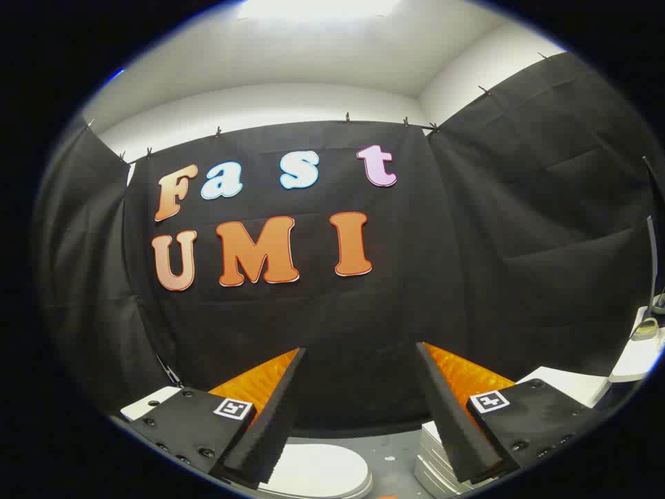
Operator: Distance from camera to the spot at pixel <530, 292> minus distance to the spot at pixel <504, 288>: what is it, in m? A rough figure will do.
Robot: -0.14
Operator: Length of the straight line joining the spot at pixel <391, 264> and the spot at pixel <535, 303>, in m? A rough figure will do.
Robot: 0.75
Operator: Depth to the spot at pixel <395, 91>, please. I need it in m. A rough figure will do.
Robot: 1.83
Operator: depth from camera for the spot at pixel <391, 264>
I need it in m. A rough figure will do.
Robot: 1.06
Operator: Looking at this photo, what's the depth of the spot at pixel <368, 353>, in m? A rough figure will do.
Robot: 0.96
